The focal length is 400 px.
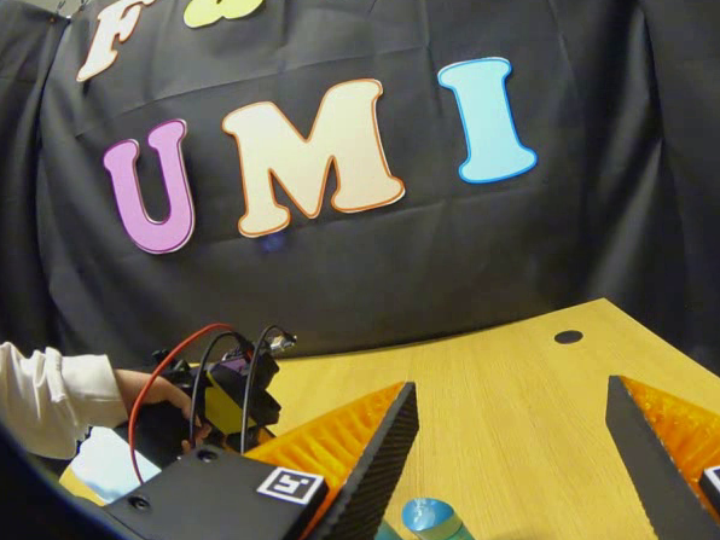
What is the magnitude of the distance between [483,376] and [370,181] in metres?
0.48

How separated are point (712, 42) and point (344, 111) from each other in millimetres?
877

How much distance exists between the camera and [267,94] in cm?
79.8

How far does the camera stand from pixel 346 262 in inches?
32.75

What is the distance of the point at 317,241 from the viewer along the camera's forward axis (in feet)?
2.73

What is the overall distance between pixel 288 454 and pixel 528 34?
39.41 inches

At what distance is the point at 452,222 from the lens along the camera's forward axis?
30.52 inches

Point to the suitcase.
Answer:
(104, 465)

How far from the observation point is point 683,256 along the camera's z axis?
751 mm

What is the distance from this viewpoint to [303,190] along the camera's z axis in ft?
2.67

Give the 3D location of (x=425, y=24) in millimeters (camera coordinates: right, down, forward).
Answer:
(102, -636, 735)

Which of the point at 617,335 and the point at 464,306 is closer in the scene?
the point at 617,335

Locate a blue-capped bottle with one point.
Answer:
(443, 532)

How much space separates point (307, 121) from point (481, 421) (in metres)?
0.73

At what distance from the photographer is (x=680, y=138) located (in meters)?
0.66

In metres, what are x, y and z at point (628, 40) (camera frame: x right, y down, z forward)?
(0.648, -0.685, 0.665)

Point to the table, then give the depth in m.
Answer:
[523, 399], 0.551 m

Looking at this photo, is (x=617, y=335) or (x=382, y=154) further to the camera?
(x=382, y=154)

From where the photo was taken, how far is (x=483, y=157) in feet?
2.45
